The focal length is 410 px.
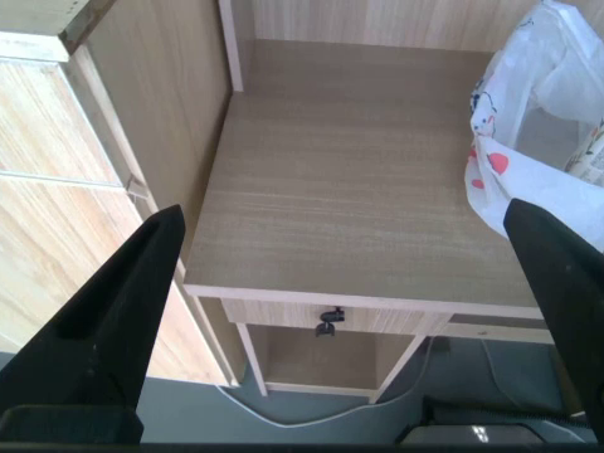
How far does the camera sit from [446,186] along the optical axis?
535 millimetres

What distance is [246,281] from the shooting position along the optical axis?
451 mm

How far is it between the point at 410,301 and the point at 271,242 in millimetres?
167

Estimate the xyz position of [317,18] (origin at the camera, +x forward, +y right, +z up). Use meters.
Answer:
(0.674, 0.024, 0.333)

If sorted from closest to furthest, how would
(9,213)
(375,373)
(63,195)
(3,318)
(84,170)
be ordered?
(84,170) < (63,195) < (9,213) < (3,318) < (375,373)

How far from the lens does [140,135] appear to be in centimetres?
37.4

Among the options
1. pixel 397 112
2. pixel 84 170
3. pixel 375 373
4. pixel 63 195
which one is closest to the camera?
pixel 84 170

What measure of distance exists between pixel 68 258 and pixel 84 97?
0.282 m

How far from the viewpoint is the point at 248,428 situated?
3.309 feet

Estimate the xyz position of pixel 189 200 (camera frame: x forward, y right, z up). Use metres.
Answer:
(0.519, -0.141, 0.031)

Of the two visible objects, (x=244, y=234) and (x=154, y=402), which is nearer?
(x=244, y=234)

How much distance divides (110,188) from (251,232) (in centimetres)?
16.2

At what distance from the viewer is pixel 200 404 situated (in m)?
1.041

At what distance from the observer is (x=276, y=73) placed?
65.7cm

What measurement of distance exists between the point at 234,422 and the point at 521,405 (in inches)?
28.25

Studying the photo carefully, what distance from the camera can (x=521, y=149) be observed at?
568mm

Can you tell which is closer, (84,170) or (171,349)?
(84,170)

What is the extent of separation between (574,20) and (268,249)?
494mm

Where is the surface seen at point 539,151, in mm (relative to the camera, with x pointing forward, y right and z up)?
(567, 320, 101)

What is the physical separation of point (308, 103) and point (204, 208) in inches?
9.19

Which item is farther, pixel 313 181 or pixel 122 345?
pixel 313 181

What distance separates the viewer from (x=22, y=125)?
1.074 feet

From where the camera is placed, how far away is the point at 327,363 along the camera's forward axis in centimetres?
98.3
